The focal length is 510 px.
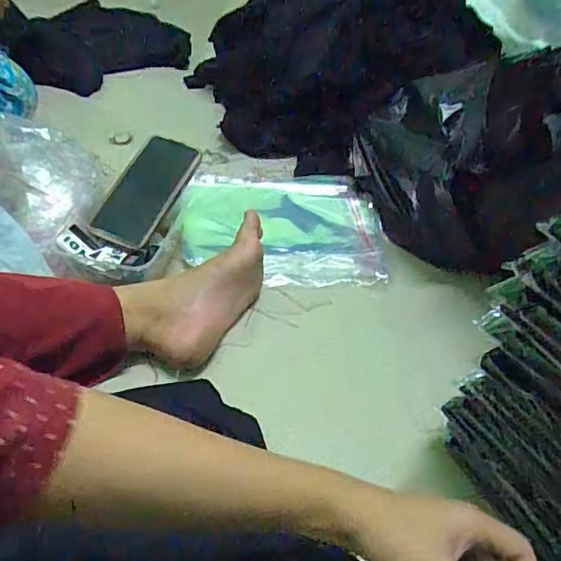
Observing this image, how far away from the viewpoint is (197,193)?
763 millimetres

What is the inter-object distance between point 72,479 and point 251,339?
33.3cm

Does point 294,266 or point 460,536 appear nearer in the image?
point 460,536

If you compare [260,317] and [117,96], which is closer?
[260,317]

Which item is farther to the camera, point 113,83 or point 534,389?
point 113,83

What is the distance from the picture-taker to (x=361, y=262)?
67.9 centimetres

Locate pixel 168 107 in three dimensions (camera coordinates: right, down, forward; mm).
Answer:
(-241, -370, 1083)

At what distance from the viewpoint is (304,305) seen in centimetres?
63.0

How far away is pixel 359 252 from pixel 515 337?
0.342 m

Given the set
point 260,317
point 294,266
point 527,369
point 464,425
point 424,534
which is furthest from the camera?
point 294,266

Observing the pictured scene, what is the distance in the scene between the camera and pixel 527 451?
391 millimetres

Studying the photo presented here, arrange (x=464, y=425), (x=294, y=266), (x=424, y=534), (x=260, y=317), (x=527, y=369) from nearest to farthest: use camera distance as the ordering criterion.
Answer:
1. (x=424, y=534)
2. (x=527, y=369)
3. (x=464, y=425)
4. (x=260, y=317)
5. (x=294, y=266)

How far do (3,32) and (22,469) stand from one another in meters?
1.020

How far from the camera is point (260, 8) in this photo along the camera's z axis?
953mm

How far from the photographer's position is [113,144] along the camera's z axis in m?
0.871

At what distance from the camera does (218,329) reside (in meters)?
0.557

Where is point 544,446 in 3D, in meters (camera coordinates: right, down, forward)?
(0.192, 0.121, 0.377)

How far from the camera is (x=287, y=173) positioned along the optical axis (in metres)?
0.833

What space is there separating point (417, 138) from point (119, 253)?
0.419 meters

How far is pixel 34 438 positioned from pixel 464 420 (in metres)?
0.344

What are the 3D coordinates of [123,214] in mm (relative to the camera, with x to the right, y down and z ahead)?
(-232, -97, 740)

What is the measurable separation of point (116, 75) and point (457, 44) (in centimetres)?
66.7

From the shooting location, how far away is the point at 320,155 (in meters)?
0.844
